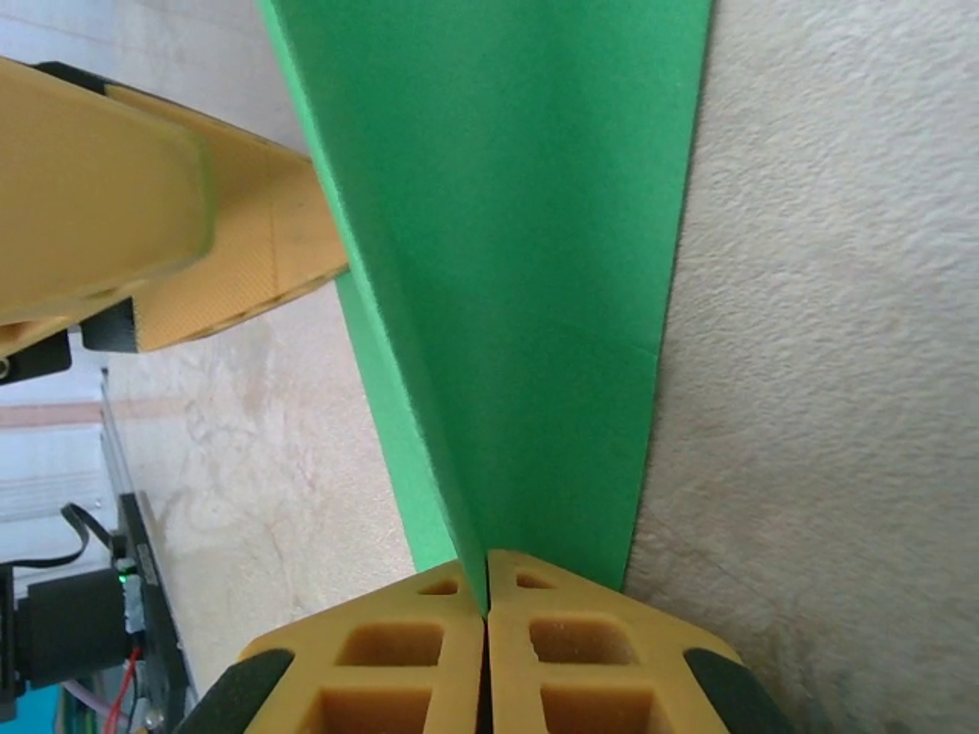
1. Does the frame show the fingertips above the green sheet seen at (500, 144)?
No.
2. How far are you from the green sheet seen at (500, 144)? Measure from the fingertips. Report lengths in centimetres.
7 centimeters.
